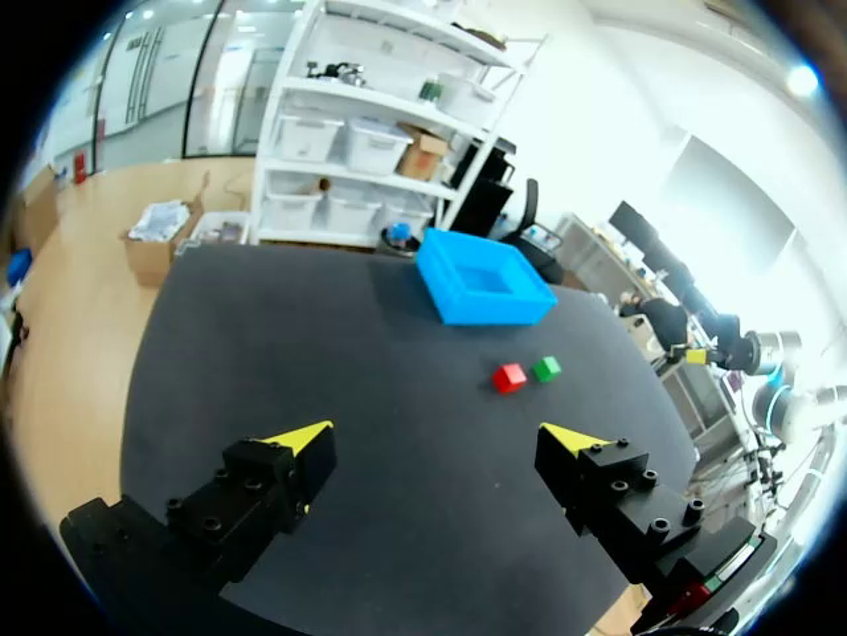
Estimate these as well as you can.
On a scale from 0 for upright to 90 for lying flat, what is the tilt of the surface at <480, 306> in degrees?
2
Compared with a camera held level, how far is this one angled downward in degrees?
41
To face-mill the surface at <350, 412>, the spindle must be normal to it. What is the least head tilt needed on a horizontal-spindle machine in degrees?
90
